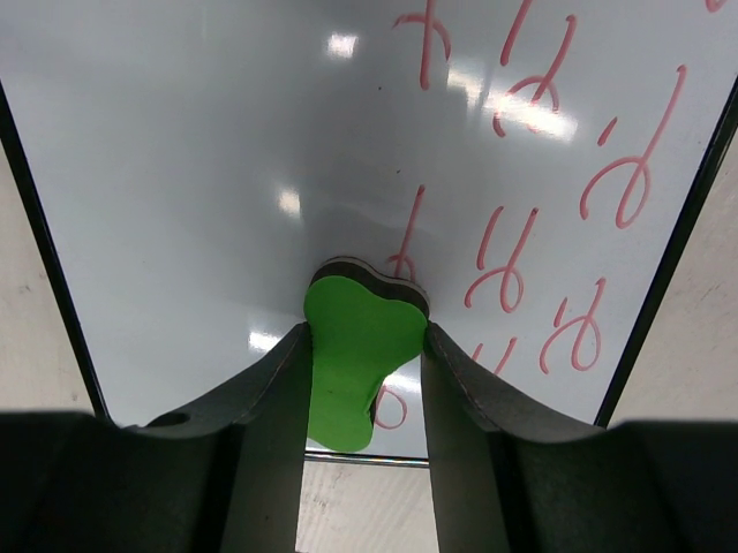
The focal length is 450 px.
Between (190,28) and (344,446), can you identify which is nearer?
(190,28)

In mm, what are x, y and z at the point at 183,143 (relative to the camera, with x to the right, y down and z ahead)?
(-56, -42, 133)

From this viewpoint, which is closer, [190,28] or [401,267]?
[190,28]

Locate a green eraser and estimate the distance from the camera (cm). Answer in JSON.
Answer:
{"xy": [346, 391], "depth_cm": 15.9}

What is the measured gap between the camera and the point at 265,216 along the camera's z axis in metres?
0.143

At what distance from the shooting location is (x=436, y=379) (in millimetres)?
110

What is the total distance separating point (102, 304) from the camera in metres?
0.162

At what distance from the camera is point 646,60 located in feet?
0.392

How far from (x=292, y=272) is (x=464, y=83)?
7.9cm

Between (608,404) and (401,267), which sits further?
(608,404)

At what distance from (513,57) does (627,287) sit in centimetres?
8.7

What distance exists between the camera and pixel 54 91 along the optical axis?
128 millimetres

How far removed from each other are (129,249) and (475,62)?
0.406ft

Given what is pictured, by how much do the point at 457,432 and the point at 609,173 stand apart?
97 mm

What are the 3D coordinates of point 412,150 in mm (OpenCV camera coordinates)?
(12, -39, 132)

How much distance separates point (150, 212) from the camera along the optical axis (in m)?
0.145

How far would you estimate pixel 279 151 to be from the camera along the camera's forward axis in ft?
0.439

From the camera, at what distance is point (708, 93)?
4.85 inches
